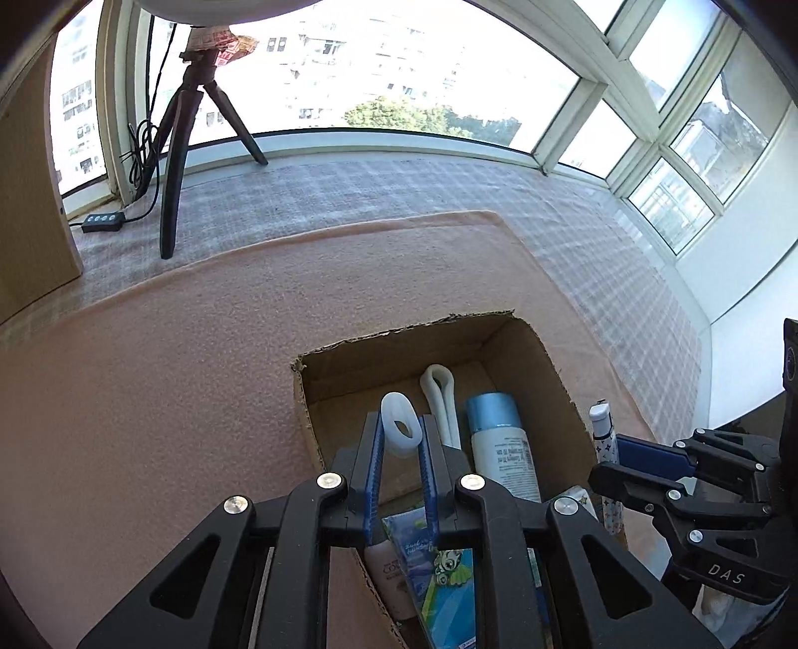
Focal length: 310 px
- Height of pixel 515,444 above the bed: 4.4 cm.
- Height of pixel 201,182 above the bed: 0.0 cm.
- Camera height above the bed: 20.7 cm.
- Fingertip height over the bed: 8.4 cm.
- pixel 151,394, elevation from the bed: 0.0 cm.
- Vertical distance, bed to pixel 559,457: 3.5 cm.
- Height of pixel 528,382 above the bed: 4.0 cm.
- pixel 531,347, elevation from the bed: 5.9 cm.
